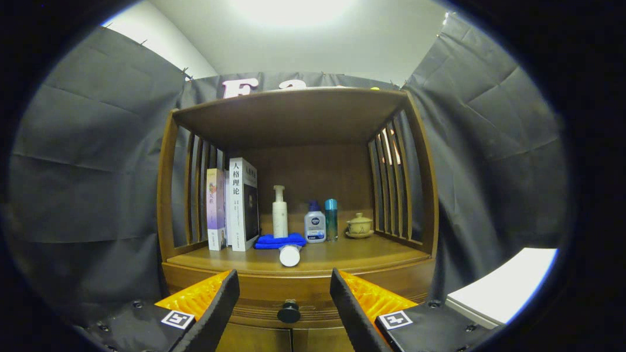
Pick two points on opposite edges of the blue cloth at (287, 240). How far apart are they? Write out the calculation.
True span ≈ 13.4 cm
Edge pixels: (255, 243), (306, 239)
Span in the image = √((306 - 255)² + (243 - 239)²) = 51 px
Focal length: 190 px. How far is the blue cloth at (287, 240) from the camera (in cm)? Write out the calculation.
Depth = focal length · true span / span in the image = 190 · 13.4 / 51 = 49.9 cm
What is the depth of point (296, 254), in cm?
32.0
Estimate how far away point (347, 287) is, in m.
0.114
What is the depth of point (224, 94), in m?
1.189
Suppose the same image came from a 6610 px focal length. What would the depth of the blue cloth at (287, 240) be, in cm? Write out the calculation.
Depth = focal length · true span / span in the image = 6610 · 13.4 / 51 = 1736.7 cm
